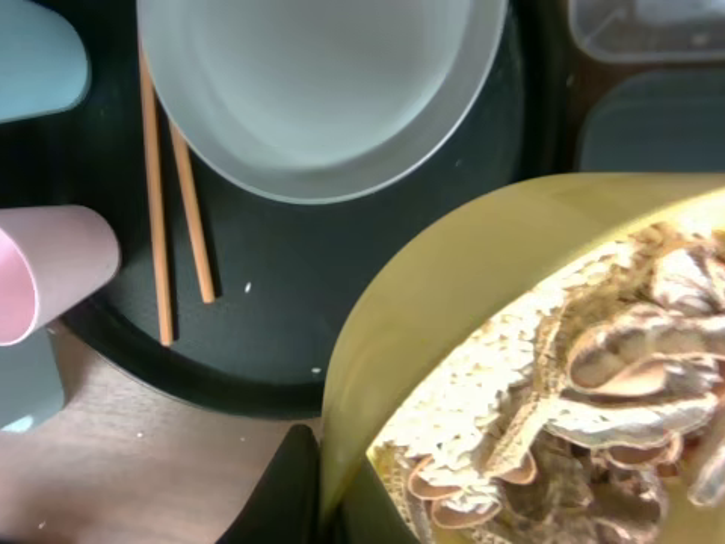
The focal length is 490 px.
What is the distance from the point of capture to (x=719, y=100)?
9.18 inches

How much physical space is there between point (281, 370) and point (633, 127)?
241mm

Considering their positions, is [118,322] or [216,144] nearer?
[216,144]

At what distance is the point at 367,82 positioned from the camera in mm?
259

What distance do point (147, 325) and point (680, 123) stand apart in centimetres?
33.4

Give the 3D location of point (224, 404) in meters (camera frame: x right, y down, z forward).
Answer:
(-0.094, 0.089, 0.323)

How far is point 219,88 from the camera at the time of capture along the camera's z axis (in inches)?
10.78

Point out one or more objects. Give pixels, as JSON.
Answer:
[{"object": "bowl", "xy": [446, 363]}]

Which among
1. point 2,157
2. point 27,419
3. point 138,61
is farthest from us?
point 27,419

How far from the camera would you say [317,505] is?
0.230 ft

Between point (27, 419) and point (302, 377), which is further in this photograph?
point (27, 419)

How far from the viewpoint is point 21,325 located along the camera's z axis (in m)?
0.261

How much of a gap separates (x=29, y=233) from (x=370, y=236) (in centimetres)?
18.6

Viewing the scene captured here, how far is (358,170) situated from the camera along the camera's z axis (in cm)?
26.9

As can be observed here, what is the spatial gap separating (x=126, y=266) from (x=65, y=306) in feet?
0.192

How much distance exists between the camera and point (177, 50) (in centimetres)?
26.4

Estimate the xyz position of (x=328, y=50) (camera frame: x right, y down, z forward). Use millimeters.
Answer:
(-18, -117, 258)

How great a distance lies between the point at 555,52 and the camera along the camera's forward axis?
237mm
